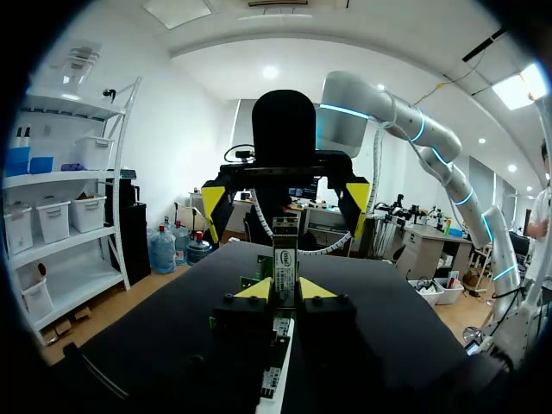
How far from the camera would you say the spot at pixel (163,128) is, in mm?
1721 mm.
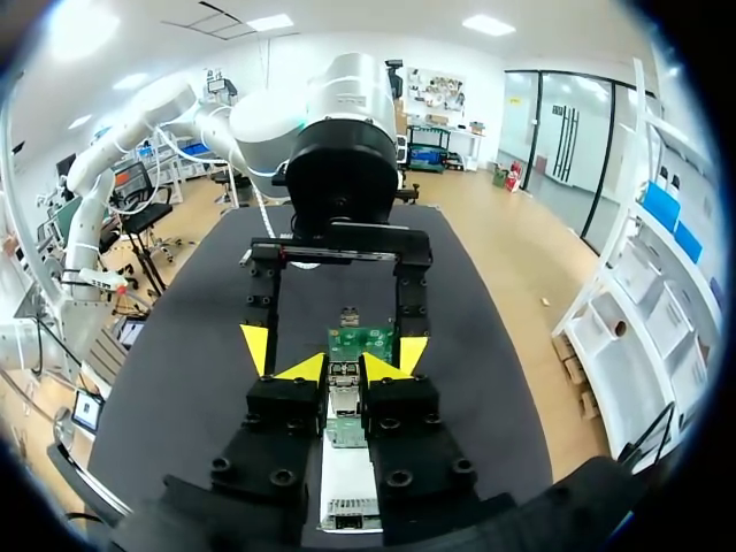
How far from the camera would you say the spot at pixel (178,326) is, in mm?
349 mm.
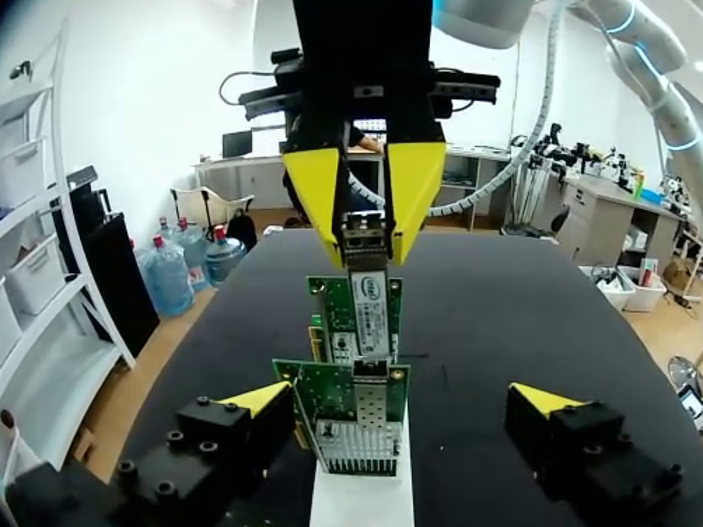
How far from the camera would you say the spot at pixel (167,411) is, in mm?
255 mm.
